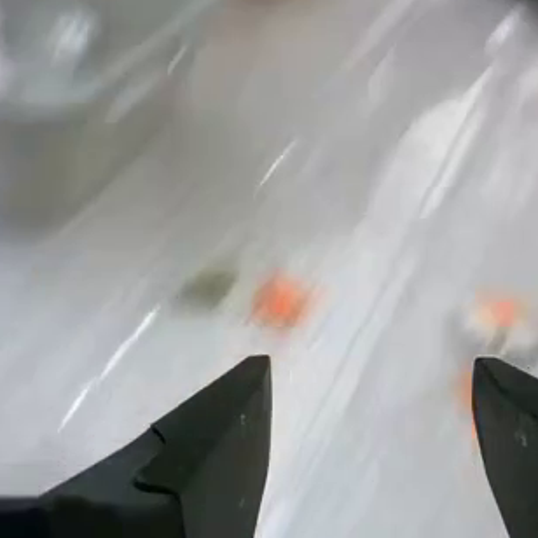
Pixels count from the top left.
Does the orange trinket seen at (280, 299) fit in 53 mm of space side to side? Yes.
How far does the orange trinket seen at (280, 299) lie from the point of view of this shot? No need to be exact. Around 268 mm.
